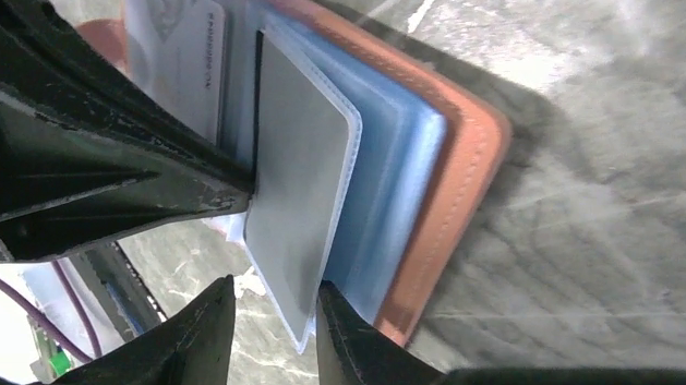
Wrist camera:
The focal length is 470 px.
TCP lateral offset to the wallet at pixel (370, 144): Right 24 mm
the wallet approach depth from the jaw tips: 6 mm
